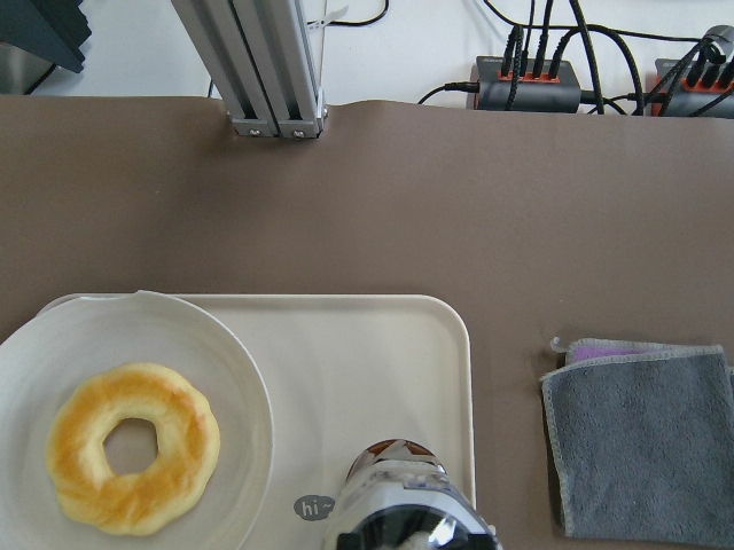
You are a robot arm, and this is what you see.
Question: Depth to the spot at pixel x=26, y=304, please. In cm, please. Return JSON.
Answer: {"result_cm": 38.4}

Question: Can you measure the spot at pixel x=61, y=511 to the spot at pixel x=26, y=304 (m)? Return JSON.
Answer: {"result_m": 0.147}

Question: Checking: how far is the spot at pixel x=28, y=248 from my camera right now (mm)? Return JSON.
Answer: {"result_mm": 393}

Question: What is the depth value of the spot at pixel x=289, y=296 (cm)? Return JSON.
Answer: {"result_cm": 37.2}

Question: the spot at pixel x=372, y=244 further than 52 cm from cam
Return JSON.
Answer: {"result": false}

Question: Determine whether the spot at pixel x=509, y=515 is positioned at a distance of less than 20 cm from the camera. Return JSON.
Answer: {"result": false}

